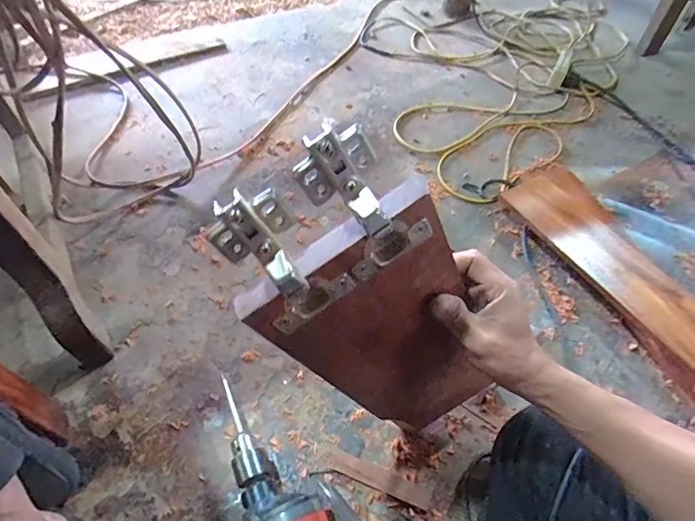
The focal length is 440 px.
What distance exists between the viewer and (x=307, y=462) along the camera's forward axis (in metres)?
0.585

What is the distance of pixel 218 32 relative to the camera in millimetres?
1217

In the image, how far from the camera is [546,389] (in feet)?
1.270

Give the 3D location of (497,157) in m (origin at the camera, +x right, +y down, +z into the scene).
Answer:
(0.331, -0.229, 0.976)

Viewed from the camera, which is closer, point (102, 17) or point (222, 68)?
point (222, 68)

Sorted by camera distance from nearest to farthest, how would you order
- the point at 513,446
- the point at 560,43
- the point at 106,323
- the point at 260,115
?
the point at 513,446 < the point at 106,323 < the point at 260,115 < the point at 560,43

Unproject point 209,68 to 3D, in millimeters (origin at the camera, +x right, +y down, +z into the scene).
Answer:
(-356, -495, 1139)

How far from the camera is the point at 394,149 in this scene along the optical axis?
0.978 meters

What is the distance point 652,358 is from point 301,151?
75.3 centimetres

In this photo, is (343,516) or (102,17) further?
(102,17)

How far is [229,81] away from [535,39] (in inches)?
34.47

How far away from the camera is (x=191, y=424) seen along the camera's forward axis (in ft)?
2.016

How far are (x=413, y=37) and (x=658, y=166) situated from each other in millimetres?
729

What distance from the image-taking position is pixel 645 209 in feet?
2.924

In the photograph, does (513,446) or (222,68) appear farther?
(222,68)

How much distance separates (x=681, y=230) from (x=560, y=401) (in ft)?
2.277

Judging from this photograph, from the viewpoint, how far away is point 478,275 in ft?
1.288

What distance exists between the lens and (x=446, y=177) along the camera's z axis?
0.928 m

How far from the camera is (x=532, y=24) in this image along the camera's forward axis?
1.321 meters

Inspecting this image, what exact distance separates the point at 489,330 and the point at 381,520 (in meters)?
0.326

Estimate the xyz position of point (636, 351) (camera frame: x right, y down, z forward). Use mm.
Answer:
(459, 143, 701)

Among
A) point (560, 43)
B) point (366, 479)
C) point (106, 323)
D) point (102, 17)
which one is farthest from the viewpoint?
point (102, 17)

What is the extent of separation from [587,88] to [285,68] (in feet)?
2.572
